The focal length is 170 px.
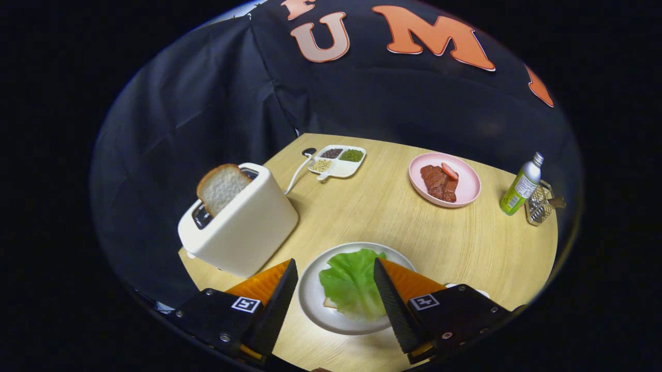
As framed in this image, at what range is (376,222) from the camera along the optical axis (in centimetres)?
34.9

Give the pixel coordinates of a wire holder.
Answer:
[540, 203]

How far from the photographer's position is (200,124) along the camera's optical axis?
0.615m

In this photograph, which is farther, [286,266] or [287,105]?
[287,105]

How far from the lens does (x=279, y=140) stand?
0.967 metres

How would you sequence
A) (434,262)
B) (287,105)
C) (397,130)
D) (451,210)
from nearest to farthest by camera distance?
(434,262) < (451,210) < (397,130) < (287,105)

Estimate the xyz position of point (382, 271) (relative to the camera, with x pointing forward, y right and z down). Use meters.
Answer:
(0.114, 0.036, 0.070)

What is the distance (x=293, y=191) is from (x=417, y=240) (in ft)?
1.159

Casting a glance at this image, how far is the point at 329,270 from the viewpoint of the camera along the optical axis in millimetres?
267

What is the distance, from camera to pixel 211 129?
0.687 meters

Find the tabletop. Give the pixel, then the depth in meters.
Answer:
(392, 217), 0.350 meters

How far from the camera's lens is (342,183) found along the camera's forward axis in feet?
1.509

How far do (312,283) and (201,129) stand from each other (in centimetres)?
96.1

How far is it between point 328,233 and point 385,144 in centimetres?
41.8

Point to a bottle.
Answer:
[522, 186]

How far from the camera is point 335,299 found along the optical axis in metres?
0.219

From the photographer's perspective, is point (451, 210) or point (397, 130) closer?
point (451, 210)

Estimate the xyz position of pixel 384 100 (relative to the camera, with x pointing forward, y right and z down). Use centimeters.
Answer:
(54.0, 18.5, -40.3)

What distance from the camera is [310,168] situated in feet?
1.693

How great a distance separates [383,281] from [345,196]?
1.064 ft
